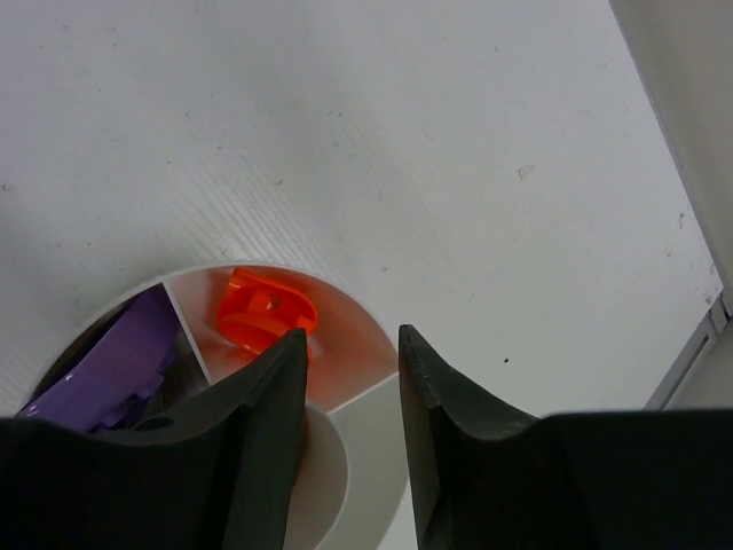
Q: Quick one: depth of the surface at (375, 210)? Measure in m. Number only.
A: 0.295
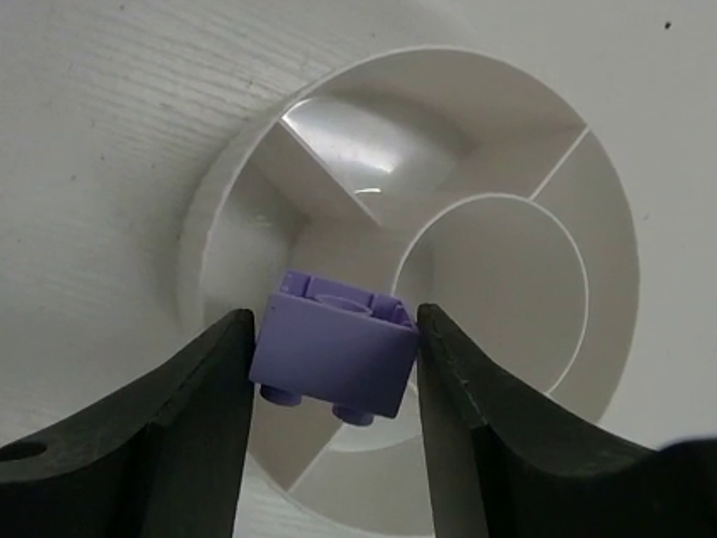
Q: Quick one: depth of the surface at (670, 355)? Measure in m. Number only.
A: 0.362
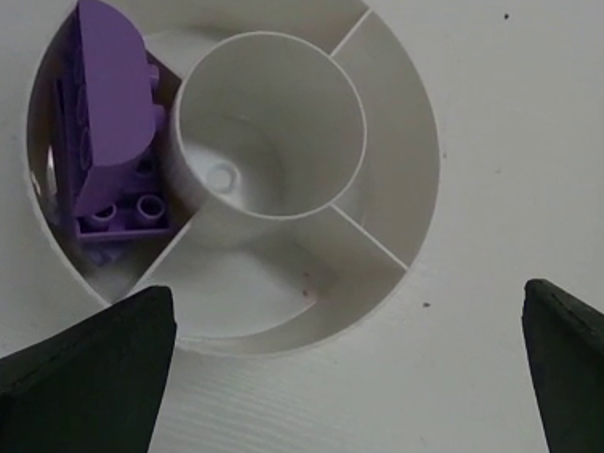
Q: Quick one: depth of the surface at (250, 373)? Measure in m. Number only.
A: 0.309
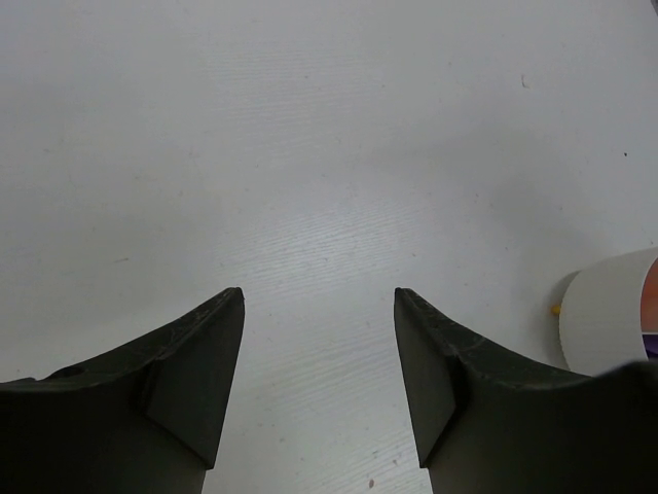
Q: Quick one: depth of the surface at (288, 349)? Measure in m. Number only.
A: 0.313
